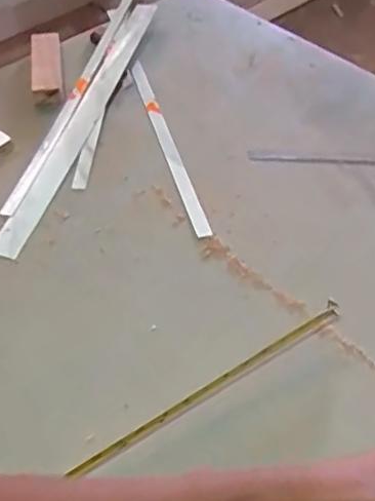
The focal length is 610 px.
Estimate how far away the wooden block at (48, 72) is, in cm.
104.0
